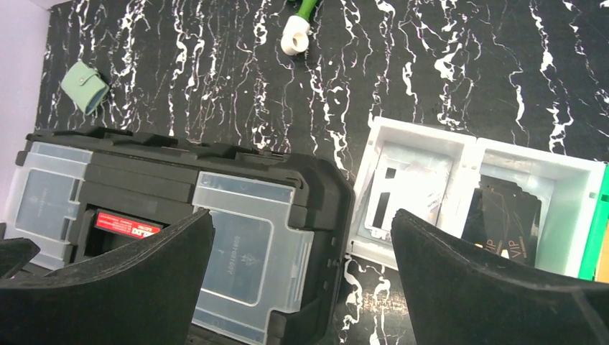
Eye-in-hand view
Query: Guess how far pixel (19, 174) is from the lens. A rough figure will do. Tell me briefly.
Result: Maybe 387 mm.
Query: Guess how far pixel (72, 221) is from the lens. A rough figure will do. Tell me briefly.
Result: Maybe 349 mm.
Query: Guess how far pixel (263, 286) is from the lens. A rough figure will do. Tell me briefly.
Result: Maybe 268 mm.
Query: Guess how far pixel (263, 143) is from the lens. A rough figure will do. Tell me briefly.
Result: Maybe 522 mm.
Query: Guess how far pixel (16, 139) is from the lens. A rough figure will do. Tell me briefly.
Result: Maybe 685 mm.
